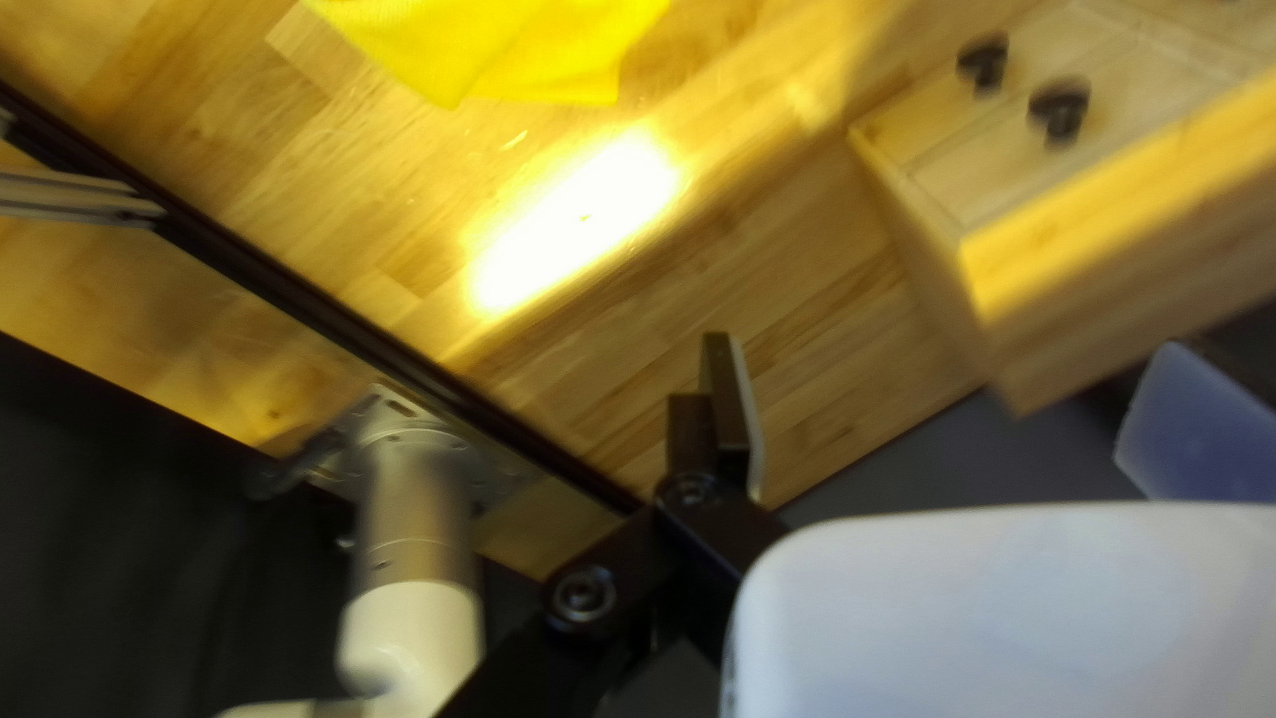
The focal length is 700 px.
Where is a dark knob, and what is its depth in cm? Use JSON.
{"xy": [1061, 100], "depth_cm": 40.5}
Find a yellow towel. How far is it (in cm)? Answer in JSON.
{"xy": [529, 50], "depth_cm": 41.1}
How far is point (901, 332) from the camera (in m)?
0.670
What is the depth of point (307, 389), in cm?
57.8
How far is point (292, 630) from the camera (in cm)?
64.7
